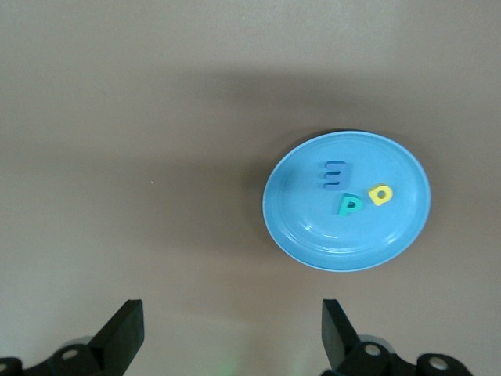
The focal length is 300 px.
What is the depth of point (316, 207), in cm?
39.2
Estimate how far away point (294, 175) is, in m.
0.373
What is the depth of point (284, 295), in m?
0.474
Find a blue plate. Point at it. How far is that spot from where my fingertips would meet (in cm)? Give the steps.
Where the fingertips would meet: pixel (233, 306), depth ≈ 16.4 cm
Blue plate: pixel (347, 199), depth ≈ 37.5 cm
Forward = object depth - fingertip depth = 37.5 - 16.4 = 21.1 cm
Right of the fingertips ≈ 12.7 cm
Down from the fingertips ≈ -5.2 cm
Total distance = sqrt(forward^2 + right^2 + down^2) = sqrt(21.1^2 + 12.7^2 + (-5.2)^2) = 25.2 cm
